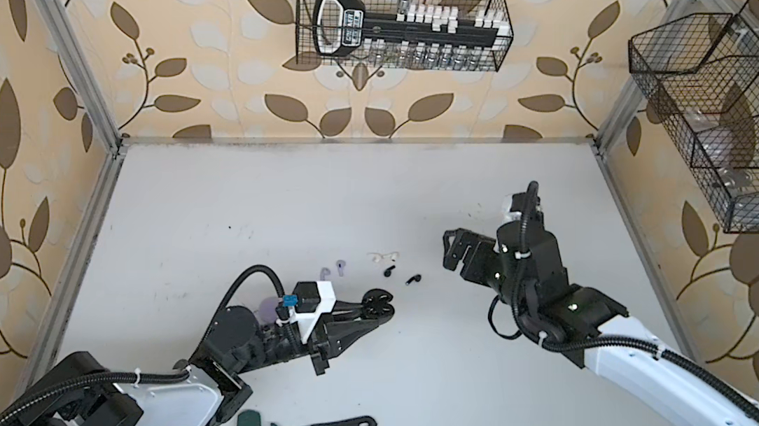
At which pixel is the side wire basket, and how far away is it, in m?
(743, 106), 0.812 m
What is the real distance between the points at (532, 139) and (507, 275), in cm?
72.0
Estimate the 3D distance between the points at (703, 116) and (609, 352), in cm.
52.5
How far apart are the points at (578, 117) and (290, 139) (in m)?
0.68
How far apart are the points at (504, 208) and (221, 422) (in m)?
0.73
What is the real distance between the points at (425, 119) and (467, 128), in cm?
10.7
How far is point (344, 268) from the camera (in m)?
1.01
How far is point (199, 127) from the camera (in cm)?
124.2
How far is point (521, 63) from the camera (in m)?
1.08
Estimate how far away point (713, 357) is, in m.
0.91
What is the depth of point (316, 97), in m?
1.16
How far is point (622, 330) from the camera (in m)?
0.55
